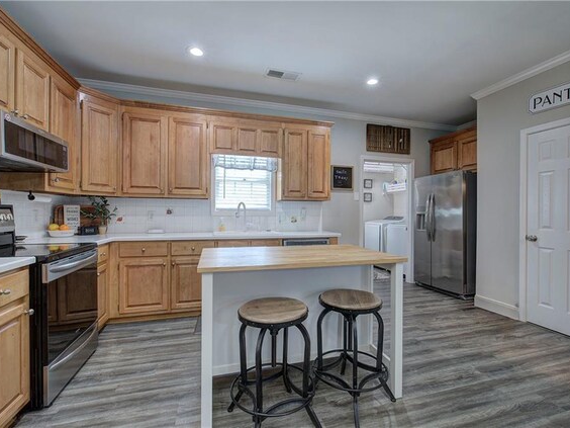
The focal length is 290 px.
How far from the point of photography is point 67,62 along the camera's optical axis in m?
3.09

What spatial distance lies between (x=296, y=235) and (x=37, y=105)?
106 inches

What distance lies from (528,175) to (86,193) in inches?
185

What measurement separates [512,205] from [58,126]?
4.74 m

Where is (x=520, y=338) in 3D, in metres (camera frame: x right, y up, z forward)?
(2.26, -1.19, 2.72)

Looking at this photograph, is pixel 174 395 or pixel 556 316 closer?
pixel 174 395

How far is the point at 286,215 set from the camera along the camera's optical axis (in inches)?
167

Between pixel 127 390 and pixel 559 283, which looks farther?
pixel 559 283

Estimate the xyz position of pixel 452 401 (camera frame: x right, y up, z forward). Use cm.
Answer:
(107, -119, 183)

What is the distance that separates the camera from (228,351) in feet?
6.87

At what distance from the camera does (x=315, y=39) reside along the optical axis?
102 inches

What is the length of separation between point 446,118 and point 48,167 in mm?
5176

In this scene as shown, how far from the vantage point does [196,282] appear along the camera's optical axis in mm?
3303

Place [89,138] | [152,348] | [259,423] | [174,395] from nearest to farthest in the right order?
[259,423] < [174,395] < [152,348] < [89,138]

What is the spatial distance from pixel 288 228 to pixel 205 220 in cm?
115

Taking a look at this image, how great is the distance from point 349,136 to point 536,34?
95.9 inches

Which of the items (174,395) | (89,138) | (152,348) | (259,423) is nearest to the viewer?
(259,423)

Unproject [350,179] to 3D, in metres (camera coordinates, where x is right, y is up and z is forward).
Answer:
(1.03, 0.54, 4.55)

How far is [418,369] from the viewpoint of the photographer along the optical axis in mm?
2187

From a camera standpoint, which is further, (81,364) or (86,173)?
(86,173)

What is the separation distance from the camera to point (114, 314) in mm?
3096

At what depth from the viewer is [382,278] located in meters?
5.11

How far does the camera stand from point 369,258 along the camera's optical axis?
1.88 meters
